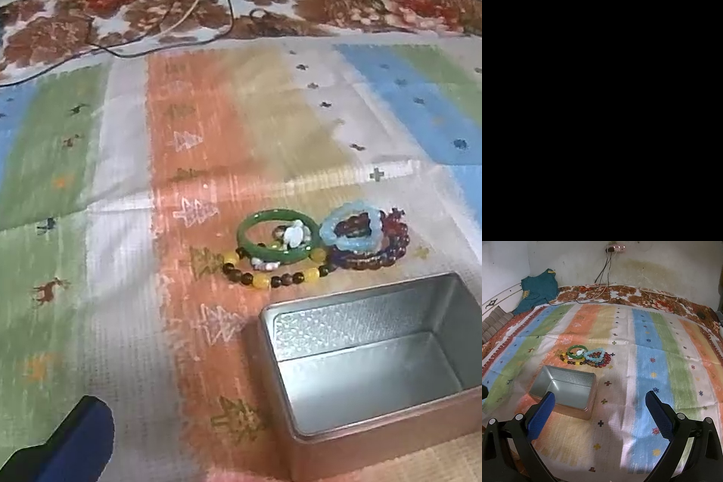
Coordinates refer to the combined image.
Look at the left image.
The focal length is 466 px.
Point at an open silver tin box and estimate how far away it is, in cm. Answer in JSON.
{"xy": [477, 402], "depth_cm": 25.6}
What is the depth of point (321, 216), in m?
0.442
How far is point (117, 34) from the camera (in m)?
0.732
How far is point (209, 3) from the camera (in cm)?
81.6
